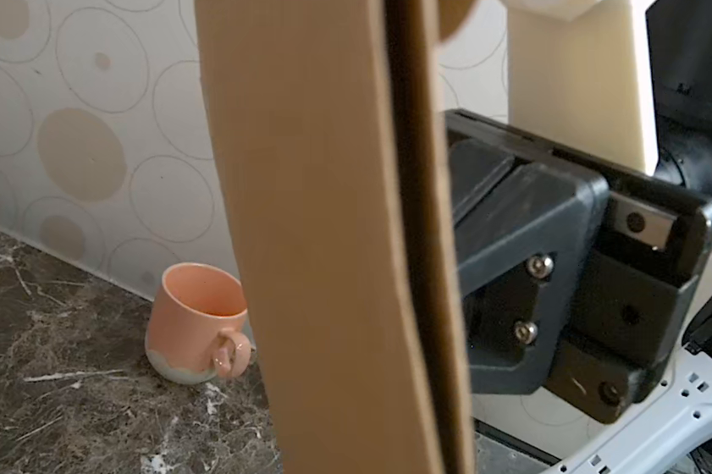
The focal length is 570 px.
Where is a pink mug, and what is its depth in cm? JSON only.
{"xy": [198, 346], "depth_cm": 57.1}
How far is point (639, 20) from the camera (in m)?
0.143
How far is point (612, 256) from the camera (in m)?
0.168
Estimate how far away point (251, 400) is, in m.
0.629
